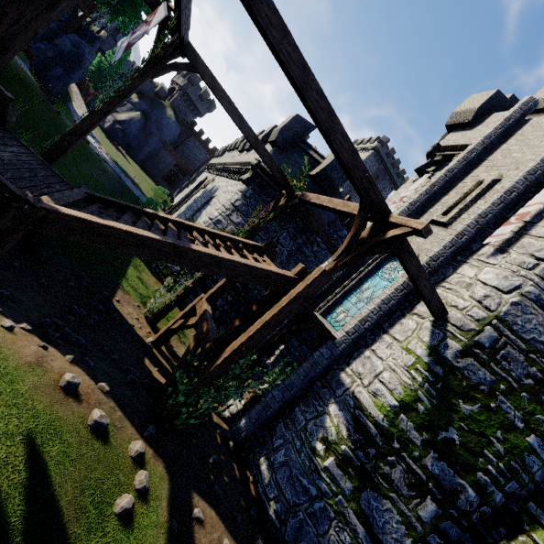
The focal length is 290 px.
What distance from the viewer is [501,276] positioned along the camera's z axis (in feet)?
25.3

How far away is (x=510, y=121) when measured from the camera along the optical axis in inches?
448

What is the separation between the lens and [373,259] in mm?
11200

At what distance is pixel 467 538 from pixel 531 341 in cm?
474

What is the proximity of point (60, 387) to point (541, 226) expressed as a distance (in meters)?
11.6

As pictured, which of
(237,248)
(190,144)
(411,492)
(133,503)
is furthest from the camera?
(190,144)

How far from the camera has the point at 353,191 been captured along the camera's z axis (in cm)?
5966

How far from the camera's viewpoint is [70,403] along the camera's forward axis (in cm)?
457

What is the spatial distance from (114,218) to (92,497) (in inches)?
237

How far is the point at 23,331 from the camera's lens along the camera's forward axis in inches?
196

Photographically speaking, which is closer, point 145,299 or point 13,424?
point 13,424

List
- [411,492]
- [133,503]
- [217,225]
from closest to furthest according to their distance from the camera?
[133,503]
[411,492]
[217,225]

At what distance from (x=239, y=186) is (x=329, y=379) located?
12447mm

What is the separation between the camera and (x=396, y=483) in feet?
22.8

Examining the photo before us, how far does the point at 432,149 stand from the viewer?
1325 cm

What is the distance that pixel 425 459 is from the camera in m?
6.92

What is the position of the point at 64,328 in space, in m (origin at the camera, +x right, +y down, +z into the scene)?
(-4.47, 1.21, 6.33)

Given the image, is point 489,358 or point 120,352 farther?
point 120,352

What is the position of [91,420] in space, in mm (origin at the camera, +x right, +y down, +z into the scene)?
(-2876, 2361, 4678)

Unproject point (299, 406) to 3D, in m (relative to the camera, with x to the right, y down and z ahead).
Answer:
(0.84, 4.02, 8.83)

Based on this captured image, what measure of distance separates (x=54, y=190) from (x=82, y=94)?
44984 mm

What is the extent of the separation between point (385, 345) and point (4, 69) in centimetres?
1855

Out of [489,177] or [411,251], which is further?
[489,177]
